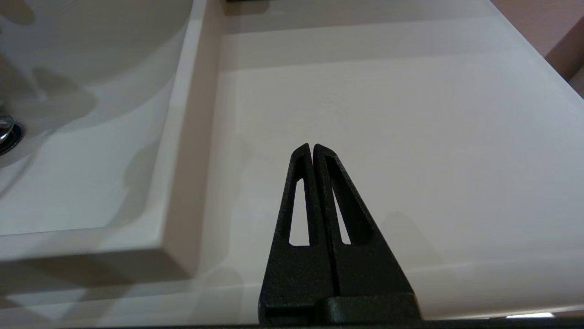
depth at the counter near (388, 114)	12 in
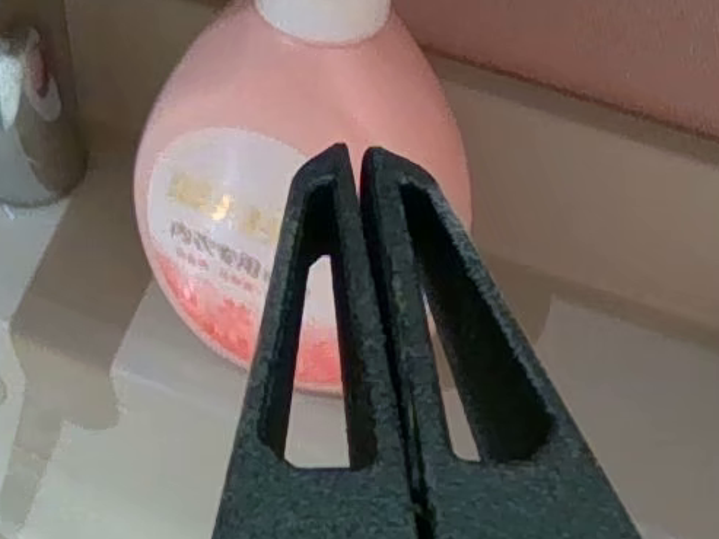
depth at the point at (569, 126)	13 in
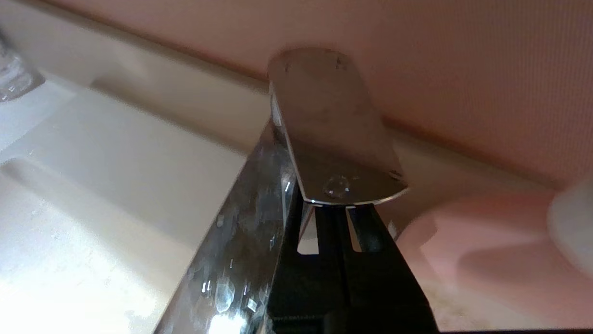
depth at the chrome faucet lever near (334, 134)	5 in
